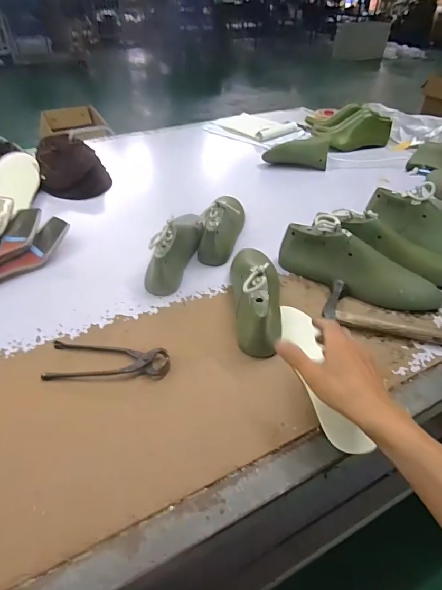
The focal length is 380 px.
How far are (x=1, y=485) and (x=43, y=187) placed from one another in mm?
723

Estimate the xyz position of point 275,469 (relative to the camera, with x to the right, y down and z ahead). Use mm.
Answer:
(58, 187, 423)

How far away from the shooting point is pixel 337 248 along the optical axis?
25.38 inches

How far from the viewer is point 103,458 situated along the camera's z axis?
45.4cm

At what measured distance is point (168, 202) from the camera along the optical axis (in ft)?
3.38

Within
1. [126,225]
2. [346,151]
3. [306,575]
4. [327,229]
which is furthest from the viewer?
[346,151]

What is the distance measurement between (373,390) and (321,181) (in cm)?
82.2

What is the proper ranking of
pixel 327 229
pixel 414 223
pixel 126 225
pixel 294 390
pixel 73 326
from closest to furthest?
pixel 294 390
pixel 73 326
pixel 327 229
pixel 414 223
pixel 126 225

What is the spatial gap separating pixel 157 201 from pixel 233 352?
61.2 centimetres

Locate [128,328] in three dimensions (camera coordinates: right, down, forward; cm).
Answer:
(-14.5, 5.0, 58.6)

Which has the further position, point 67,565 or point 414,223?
point 414,223

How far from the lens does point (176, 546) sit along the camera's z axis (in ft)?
1.20

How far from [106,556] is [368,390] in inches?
11.48

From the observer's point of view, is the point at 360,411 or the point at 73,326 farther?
the point at 73,326

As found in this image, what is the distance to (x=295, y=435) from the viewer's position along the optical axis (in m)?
0.46

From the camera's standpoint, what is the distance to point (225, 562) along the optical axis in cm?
65.3

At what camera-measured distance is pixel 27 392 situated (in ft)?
1.58

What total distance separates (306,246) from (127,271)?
330 millimetres

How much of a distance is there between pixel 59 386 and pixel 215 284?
30.1cm

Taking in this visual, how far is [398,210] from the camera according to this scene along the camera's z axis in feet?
2.55

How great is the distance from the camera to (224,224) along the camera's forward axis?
0.72 meters

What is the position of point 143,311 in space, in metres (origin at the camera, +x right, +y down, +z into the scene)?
(-0.127, 0.026, 0.612)

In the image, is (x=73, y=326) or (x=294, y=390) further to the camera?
(x=73, y=326)
